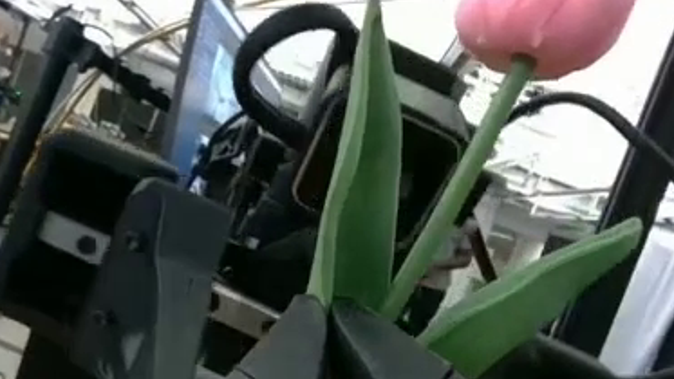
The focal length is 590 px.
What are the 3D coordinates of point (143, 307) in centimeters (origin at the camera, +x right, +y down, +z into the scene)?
(-4.8, 3.0, 14.1)

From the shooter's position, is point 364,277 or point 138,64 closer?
point 364,277

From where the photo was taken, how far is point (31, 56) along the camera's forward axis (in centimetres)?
422.3

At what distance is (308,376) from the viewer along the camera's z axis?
72 millimetres

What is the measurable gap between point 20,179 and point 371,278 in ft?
3.523

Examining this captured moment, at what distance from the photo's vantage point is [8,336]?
2699 mm

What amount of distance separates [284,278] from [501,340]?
0.082 metres

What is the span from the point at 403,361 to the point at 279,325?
2.1 centimetres

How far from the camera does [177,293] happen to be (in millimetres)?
139

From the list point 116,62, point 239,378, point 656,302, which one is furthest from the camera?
point 656,302

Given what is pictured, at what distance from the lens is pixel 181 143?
90.5 centimetres

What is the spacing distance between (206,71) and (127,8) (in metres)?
3.640

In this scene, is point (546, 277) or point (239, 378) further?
point (546, 277)

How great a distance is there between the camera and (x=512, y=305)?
0.399 ft

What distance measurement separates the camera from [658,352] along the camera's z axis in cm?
361.5

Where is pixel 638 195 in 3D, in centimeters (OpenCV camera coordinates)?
(27.7, 0.7, 57.2)

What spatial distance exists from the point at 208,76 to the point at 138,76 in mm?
246

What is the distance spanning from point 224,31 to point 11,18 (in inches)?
159.17

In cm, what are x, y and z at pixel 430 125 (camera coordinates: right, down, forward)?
(2.8, -1.9, 18.1)

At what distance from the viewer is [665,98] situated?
1.899 feet

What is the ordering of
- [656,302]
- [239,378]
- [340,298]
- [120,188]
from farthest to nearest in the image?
1. [656,302]
2. [120,188]
3. [340,298]
4. [239,378]

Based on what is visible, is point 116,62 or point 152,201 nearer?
point 152,201

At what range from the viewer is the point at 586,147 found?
14.155 feet
